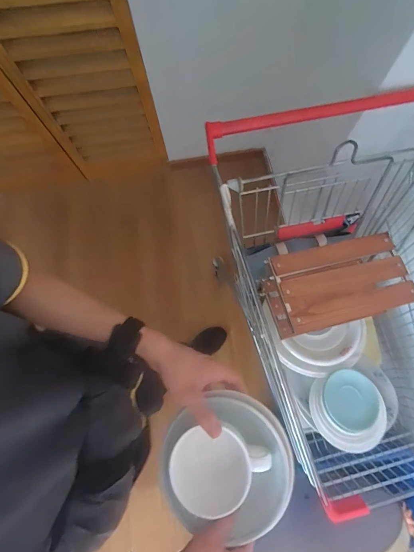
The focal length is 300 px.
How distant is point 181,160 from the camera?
5.298 ft

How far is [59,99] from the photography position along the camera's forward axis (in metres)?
1.170

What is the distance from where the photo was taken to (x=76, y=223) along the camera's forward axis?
1874mm

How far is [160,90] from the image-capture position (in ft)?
3.908

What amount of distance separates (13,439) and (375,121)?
0.897m

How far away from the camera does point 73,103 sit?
3.921ft

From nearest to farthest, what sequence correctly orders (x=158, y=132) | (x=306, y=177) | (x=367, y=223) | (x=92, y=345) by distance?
(x=92, y=345) → (x=306, y=177) → (x=367, y=223) → (x=158, y=132)

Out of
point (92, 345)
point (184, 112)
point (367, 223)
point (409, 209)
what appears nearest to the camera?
point (92, 345)

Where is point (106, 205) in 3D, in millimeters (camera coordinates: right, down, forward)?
(-610, -437, 1851)

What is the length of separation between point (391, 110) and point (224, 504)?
0.847 metres

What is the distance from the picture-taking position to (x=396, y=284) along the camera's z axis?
656 millimetres

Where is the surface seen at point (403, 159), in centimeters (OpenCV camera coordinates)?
(44.2, -26.4, 64.0)

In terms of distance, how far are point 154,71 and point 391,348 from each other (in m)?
1.263

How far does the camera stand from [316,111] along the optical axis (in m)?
0.580

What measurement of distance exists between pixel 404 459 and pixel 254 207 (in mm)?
704

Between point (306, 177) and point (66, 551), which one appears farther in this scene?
point (306, 177)

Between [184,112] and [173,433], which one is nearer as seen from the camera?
[173,433]

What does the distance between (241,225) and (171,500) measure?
20.64 inches

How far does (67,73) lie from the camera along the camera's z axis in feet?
3.513

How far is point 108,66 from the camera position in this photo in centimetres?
107.3

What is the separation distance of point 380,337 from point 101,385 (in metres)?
0.864

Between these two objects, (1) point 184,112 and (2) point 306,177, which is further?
(1) point 184,112

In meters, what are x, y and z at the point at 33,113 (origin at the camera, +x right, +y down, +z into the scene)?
(-0.709, -0.668, 1.217)
